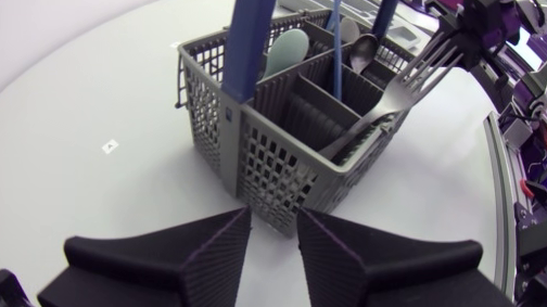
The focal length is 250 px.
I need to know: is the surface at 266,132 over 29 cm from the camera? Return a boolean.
false
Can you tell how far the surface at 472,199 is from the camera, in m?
around 0.275 m
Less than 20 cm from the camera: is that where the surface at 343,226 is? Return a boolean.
true
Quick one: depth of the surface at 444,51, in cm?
around 23.1 cm
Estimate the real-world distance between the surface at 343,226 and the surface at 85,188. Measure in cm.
around 25.3 cm
